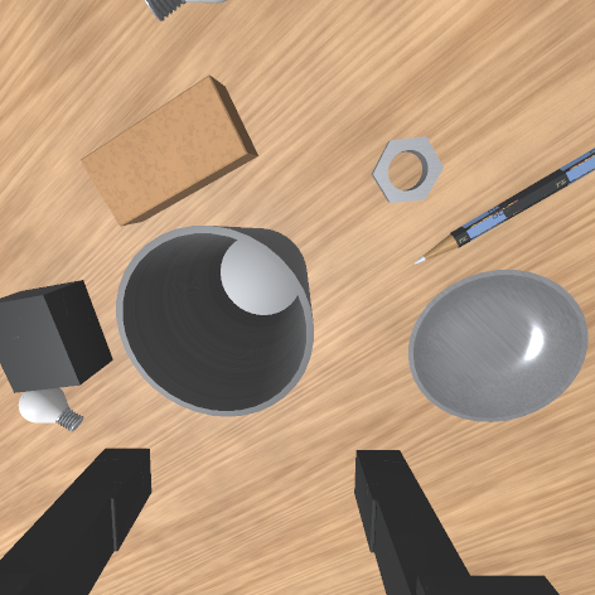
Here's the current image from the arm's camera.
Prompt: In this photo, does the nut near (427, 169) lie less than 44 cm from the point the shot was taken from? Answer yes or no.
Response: yes

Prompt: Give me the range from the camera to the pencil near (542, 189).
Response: Approximately 20.7 cm.

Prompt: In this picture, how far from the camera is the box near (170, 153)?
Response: That's 20.9 cm.

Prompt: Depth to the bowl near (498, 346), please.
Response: That's 24.1 cm.

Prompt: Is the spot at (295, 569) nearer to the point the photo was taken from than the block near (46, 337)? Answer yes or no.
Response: no

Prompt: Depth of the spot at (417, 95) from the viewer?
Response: Around 21.0 cm.

